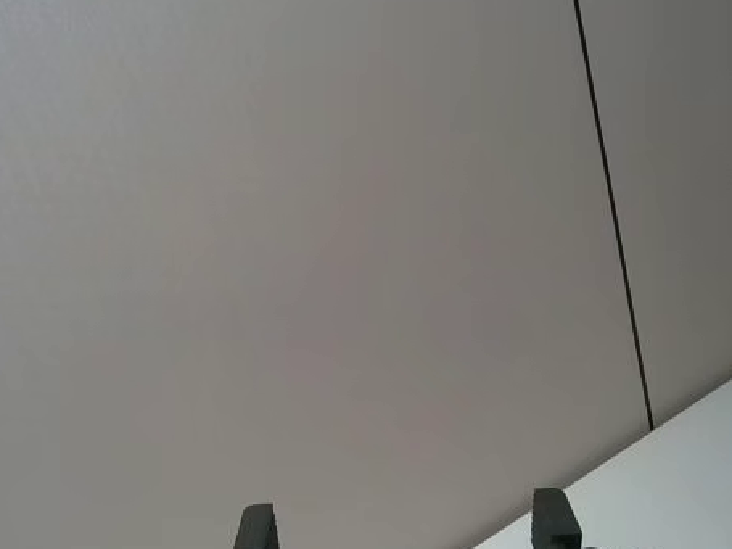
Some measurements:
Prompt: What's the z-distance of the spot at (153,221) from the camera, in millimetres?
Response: 329 millimeters

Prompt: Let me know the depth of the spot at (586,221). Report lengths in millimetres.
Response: 452 millimeters

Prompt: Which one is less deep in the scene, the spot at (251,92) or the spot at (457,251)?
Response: The spot at (251,92)

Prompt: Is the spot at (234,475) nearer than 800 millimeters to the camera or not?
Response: Yes

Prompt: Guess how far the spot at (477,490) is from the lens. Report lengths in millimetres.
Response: 434 millimeters

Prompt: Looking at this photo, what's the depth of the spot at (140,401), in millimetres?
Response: 335 millimeters

